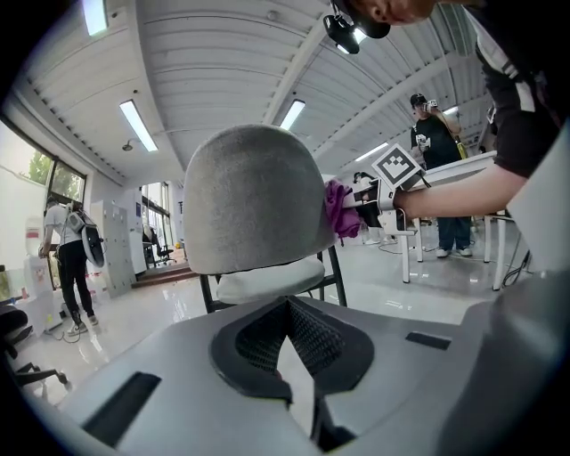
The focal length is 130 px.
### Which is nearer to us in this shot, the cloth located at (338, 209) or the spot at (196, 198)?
the spot at (196, 198)

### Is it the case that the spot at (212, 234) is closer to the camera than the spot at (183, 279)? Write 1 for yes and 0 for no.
1

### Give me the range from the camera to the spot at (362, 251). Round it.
roughly 224 cm

